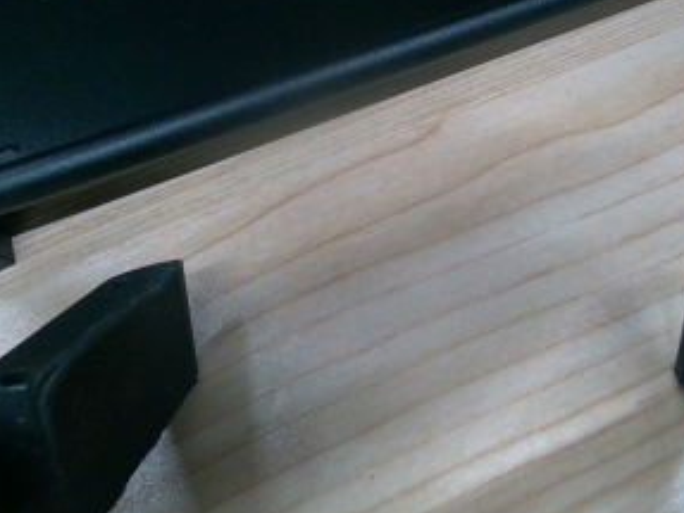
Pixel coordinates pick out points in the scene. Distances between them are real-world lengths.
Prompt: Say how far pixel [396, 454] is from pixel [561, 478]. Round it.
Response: Roughly 0.03 m.

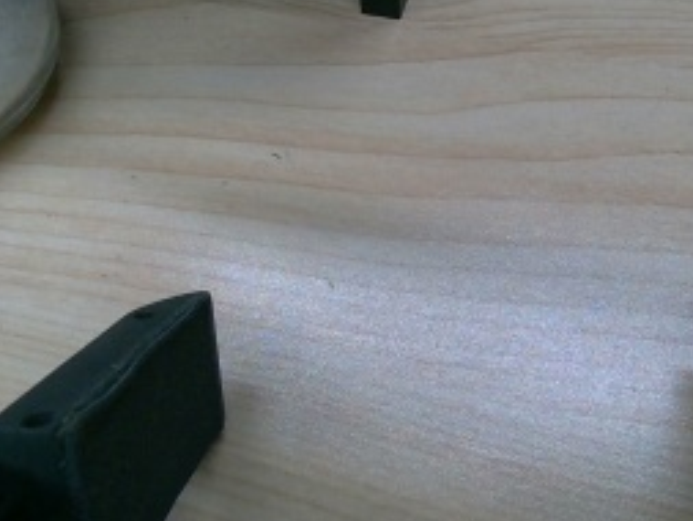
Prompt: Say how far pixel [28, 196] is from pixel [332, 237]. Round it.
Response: Roughly 0.03 m.

